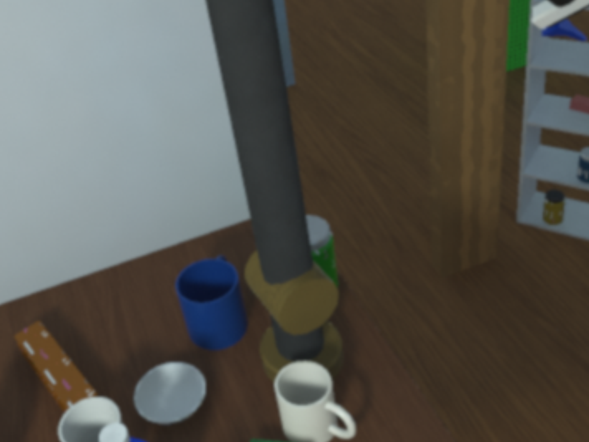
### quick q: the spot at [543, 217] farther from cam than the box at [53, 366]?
Yes.

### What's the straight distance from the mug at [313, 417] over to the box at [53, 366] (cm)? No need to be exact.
38 centimeters.

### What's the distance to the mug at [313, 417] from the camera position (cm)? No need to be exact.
94 centimeters.

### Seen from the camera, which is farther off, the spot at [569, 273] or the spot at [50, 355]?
The spot at [569, 273].

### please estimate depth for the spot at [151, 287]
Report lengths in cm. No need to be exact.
123 centimeters.

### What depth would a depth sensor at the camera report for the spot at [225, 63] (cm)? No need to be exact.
75 centimeters.

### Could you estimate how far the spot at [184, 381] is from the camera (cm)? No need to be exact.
106 centimeters.

